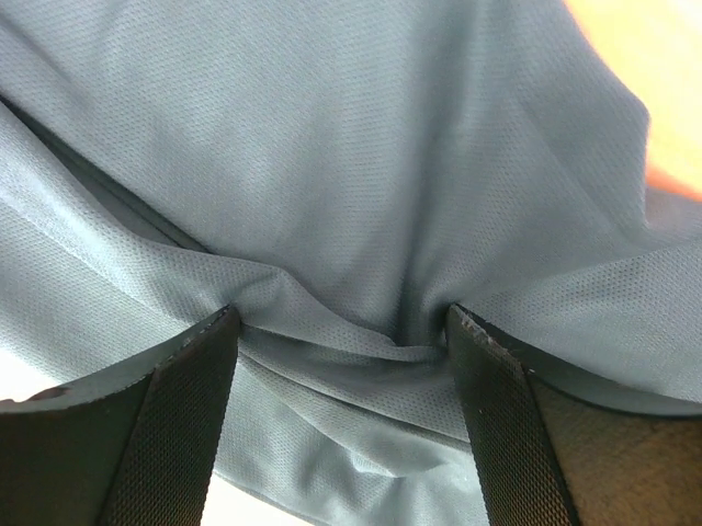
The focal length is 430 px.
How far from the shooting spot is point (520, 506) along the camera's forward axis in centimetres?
9.0

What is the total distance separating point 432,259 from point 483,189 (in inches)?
1.05

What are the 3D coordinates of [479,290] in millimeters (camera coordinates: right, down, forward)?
(44, 10, 139)

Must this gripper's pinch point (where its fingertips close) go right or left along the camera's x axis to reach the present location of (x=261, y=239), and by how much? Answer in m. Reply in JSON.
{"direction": "left", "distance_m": 0.026}

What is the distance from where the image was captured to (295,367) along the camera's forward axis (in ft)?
0.475

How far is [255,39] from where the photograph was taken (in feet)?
0.365

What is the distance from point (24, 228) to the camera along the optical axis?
135 mm

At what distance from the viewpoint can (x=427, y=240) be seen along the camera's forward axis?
13.4 cm

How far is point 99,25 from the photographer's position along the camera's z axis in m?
0.110

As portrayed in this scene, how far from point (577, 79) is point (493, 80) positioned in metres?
0.021

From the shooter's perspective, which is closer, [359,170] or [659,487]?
[659,487]

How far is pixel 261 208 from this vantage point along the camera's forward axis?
130 mm

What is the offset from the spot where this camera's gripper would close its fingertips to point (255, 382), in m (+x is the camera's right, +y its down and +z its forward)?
(-0.034, 0.027, 0.015)

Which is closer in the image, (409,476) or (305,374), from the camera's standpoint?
(305,374)

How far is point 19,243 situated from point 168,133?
6.6 cm

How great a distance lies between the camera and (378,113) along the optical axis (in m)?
0.117

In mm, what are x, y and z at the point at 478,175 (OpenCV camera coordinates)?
(38, -25, 123)

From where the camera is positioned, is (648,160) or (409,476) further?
(409,476)

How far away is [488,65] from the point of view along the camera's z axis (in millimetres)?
111

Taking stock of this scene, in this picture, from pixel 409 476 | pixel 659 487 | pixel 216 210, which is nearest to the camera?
pixel 659 487

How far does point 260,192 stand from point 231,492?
14.2 cm

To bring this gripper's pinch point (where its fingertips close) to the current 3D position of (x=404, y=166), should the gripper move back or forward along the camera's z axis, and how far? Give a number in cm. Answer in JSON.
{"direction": "back", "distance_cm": 2.6}

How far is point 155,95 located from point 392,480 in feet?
0.565

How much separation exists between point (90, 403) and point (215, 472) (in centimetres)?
12.5

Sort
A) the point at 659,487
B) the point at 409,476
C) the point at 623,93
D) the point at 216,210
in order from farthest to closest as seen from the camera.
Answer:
the point at 409,476, the point at 216,210, the point at 623,93, the point at 659,487

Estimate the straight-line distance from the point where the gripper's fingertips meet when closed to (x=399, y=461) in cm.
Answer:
6.3

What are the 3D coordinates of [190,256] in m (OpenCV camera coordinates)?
(-0.048, -0.001, 0.130)
